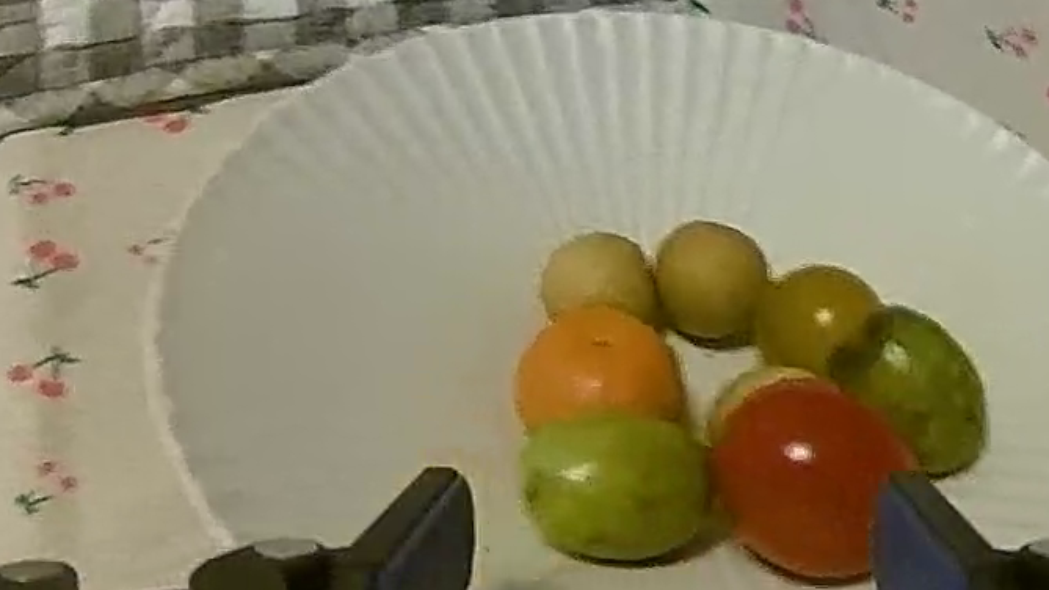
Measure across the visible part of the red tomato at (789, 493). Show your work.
Physical size ≈ 3.4 cm
Edge pixels: (763, 561), (833, 385)
Apparent size = √((833 − 763)² + (561 − 385)²) = 189 px
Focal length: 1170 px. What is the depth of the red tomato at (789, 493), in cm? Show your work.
Distance from the camera = focal length × physical size / apparent size = 1170 × 3.4 / 189 = 21.0 cm
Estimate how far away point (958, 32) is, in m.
0.380
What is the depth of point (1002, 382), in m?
0.252
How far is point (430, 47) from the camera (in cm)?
29.5
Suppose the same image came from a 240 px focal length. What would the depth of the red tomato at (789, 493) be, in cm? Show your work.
Distance from the camera = focal length × physical size / apparent size = 240 × 3.4 / 189 = 4.3 cm
